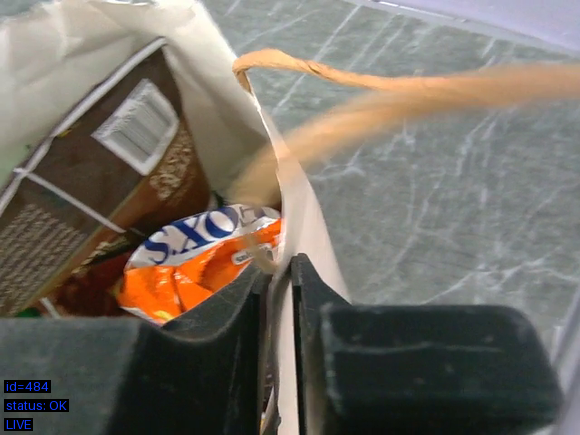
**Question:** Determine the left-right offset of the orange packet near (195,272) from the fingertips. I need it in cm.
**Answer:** From here, 5.4 cm left.

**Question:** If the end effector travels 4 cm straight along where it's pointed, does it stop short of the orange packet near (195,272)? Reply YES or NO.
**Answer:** NO

